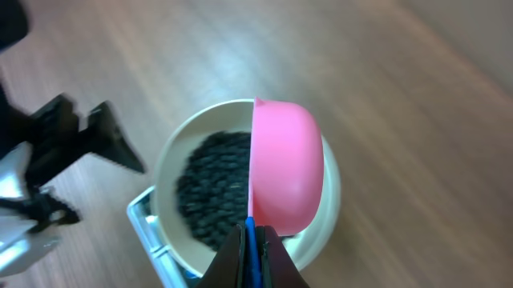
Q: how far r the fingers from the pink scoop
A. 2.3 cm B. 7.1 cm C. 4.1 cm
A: C.
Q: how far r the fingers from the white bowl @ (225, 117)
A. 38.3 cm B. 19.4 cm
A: B.
